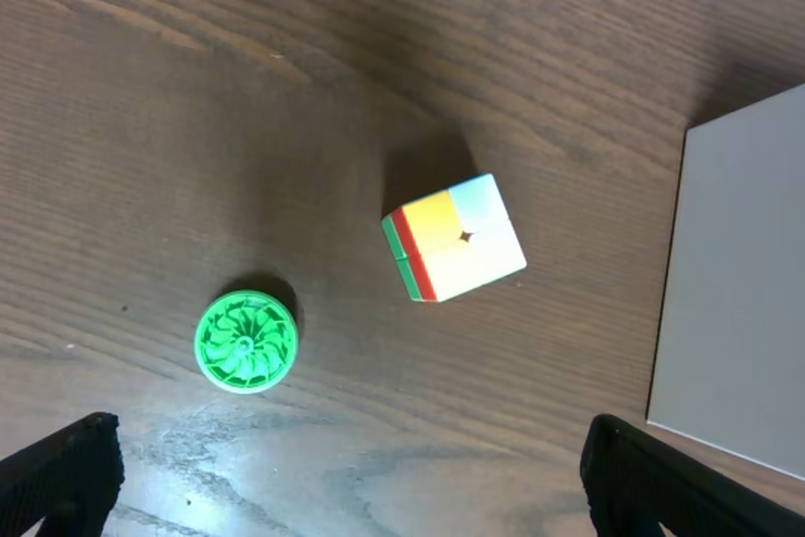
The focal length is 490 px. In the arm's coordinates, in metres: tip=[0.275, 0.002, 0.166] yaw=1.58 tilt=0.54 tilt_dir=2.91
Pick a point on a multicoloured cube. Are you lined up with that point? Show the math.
Multicoloured cube: at (449, 231)
Going straight down, the gripper lands at: (297, 351)
Offset right in the image ≈ 0.069 m
Offset up in the image ≈ 0.061 m
Image right, in the arm's axes = (cos(yaw), sin(yaw)) = (cos(1.58), sin(1.58)) = (-0.009, 1.000)
Image up, in the arm's axes = (-sin(yaw), cos(yaw)) = (-1.000, -0.009)
Move = offset right × image right + offset up × image up = 0.069 × (-0.009, 1.000) + 0.061 × (-1.000, -0.009) = (-0.062, 0.068) m
Target = tip + move = (0.275, 0.002) + (-0.062, 0.068) = (0.213, 0.070) m
Distance to move = √((-0.062)² + 0.068²) = 0.092 m
Lined up (within 0.02 m)? 0.092 ≥ 0.02, so no
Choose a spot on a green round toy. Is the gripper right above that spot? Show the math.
Green round toy: at (246, 333)
Going straight down, the gripper lands at: (297, 351)
Offset right in the image ≈ -0.026 m
Offset up in the image ≈ 0.012 m
Image right, in the arm's axes = (cos(yaw), sin(yaw)) = (cos(1.58), sin(1.58)) = (-0.009, 1.000)
Image up, in the arm's axes = (-sin(yaw), cos(yaw)) = (-1.000, -0.009)
Move = offset right × image right + offset up × image up = -0.026 × (-0.009, 1.000) + 0.012 × (-1.000, -0.009) = (-0.012, -0.026) m
Target = tip + move = (0.275, 0.002) + (-0.012, -0.026) = (0.263, -0.024) m
Distance to move = √((-0.012)² + (-0.026)²) = 0.029 m
Lined up (within 0.02 m)? 0.029 ≥ 0.02, so no
